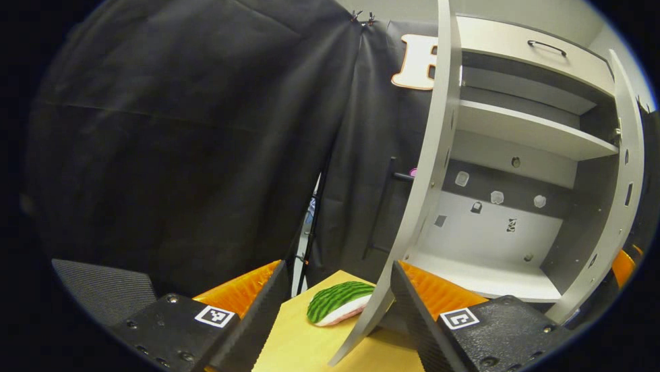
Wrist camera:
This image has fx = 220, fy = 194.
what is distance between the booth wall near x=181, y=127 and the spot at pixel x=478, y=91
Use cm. 87.0
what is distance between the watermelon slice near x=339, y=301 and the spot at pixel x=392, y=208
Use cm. 42.4
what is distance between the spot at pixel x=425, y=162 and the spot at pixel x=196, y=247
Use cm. 54.4
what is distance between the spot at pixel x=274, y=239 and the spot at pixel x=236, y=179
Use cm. 28.1
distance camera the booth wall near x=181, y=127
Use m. 0.360
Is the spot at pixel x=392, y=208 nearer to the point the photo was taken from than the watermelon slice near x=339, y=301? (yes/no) No.
